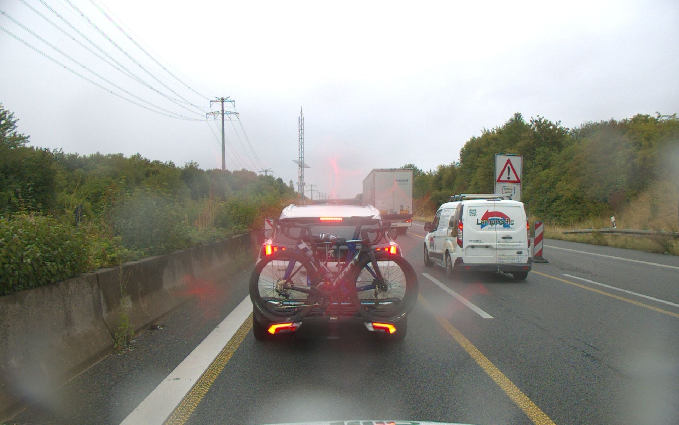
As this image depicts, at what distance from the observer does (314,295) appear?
6.03m

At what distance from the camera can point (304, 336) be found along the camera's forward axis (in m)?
5.37

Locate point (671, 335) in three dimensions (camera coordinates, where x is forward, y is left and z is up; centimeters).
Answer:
(706, -403, -149)

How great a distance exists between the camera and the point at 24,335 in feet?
15.2

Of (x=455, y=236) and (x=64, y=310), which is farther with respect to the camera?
(x=455, y=236)

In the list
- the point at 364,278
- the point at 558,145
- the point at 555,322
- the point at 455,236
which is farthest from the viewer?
the point at 558,145

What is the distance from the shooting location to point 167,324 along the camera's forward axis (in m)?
7.70

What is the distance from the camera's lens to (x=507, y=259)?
1207cm

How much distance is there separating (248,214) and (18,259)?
1342 centimetres

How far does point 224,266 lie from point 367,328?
25.9 ft

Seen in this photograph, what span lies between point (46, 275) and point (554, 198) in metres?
43.0

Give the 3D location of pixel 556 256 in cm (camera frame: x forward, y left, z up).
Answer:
(1956, -725, -155)

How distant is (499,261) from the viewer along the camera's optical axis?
12113mm

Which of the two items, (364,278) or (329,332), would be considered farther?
(364,278)

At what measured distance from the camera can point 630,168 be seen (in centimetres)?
3745

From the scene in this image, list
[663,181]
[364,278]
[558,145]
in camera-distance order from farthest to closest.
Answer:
[558,145], [663,181], [364,278]

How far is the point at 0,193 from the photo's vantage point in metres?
41.1

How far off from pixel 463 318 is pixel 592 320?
5.94ft

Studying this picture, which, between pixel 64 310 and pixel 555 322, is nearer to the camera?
pixel 64 310

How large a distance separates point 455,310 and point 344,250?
3.42 metres

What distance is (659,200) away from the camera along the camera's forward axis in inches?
1299

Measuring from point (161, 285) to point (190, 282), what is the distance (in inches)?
65.9

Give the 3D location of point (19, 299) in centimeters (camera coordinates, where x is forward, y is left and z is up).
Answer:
(459, 262, -69)
